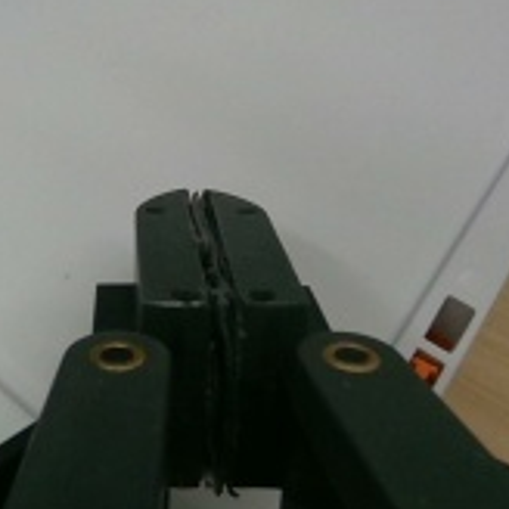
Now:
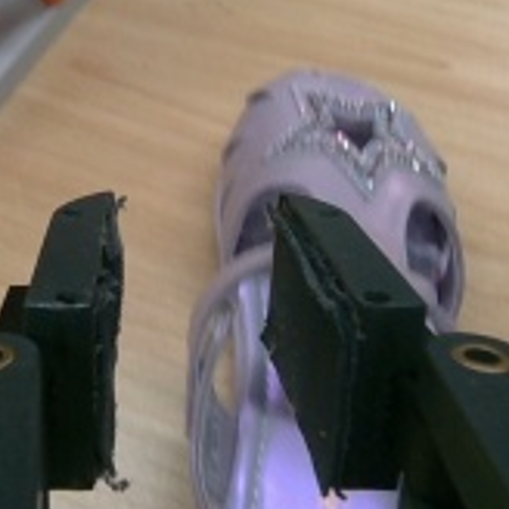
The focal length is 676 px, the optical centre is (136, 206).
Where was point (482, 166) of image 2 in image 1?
out of view
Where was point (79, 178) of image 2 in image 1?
out of view
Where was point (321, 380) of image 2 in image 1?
on the gripper
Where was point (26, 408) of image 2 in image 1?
on the gripper
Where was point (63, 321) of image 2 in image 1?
on the gripper
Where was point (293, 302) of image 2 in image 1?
on the gripper
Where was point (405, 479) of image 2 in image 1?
on the gripper
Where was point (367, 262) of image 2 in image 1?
on the gripper
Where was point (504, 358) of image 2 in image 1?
on the gripper
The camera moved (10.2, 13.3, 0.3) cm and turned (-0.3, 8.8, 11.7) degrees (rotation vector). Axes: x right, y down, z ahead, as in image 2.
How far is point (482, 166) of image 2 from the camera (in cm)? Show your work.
Same point in image 1: out of view, so can't triangulate
Depth by eye ≈ 23.9 cm
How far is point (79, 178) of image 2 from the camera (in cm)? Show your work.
Same point in image 1: out of view, so can't triangulate
Depth by eye ≈ 23.6 cm
